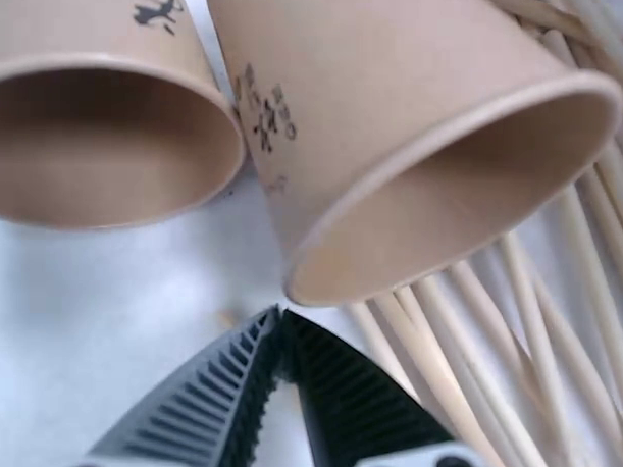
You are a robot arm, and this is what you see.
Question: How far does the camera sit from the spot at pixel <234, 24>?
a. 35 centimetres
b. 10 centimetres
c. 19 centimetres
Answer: b

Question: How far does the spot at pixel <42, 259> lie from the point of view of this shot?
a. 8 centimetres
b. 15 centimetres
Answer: b

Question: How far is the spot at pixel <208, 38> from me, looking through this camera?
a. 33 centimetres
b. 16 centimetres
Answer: b

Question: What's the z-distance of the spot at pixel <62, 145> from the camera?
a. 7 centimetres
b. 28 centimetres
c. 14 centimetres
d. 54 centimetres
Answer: c

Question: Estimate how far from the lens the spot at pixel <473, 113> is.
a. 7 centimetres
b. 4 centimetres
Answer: a

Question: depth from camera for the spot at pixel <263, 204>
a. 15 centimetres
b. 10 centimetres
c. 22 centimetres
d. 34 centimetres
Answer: a

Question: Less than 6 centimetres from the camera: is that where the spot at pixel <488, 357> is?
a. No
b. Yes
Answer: a

